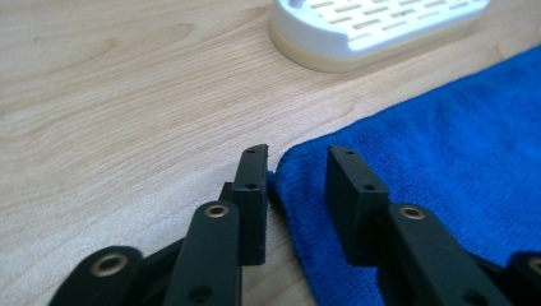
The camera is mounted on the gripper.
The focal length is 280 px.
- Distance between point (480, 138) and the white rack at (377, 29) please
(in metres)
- around 0.080 metres
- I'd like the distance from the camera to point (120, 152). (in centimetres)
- around 11.5 centimetres
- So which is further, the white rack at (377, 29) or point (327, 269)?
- the white rack at (377, 29)
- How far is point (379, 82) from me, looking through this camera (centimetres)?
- around 15.6 centimetres
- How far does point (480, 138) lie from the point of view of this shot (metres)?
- around 0.141 metres
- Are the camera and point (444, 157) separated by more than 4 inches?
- yes
